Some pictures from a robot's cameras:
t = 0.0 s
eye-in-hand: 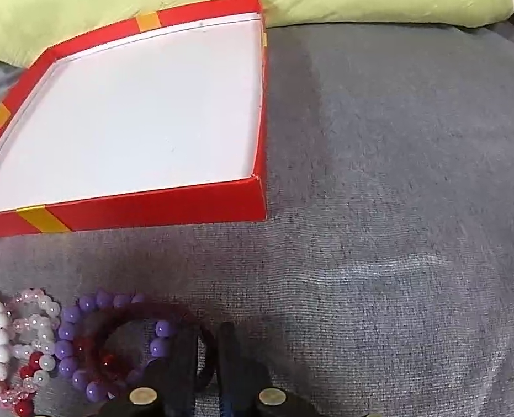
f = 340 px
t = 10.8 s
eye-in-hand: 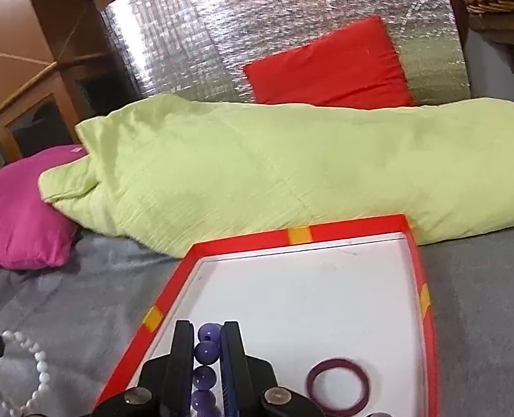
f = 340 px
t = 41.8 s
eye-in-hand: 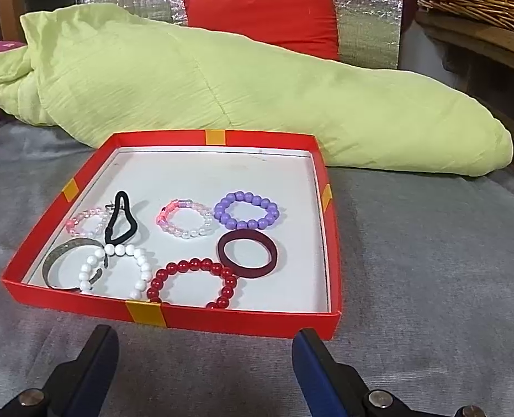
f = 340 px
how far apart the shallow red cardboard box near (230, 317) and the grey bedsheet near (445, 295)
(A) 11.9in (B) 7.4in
B
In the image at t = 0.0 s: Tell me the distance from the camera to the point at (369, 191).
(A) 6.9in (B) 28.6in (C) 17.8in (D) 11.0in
A
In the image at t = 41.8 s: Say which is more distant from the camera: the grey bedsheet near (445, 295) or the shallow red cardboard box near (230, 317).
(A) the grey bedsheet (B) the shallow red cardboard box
A
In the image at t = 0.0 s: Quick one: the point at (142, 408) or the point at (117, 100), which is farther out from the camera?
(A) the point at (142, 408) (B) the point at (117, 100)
B
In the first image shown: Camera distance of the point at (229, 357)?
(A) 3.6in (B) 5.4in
A
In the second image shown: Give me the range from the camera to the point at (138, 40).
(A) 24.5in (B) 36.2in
B
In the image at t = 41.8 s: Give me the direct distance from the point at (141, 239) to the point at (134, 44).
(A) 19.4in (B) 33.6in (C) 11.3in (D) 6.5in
C
